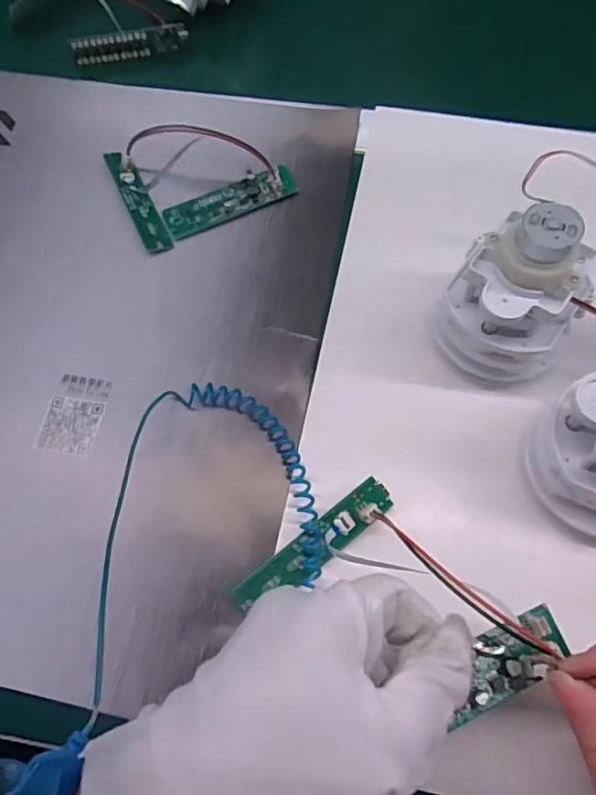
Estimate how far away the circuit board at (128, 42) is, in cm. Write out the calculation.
Edge pixels: (71, 53), (188, 35)
Actual size ~ 8.6 cm
Size in the image = sqrt((188 - 71)**2 + (53 - 35)**2) = 118 px
Focal length ~ 530 px
Distance = focal length * actual size / size in the image = 530 * 8.6 / 118 = 38.6 cm
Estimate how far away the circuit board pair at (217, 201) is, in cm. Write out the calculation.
Edge pixels: (137, 234), (287, 169)
Actual size ~ 10.0 cm
Size in the image = sqrt((287 - 137)**2 + (234 - 169)**2) = 163 px
Distance = focal length * actual size / size in the image = 530 * 10.0 / 163 = 32.5 cm
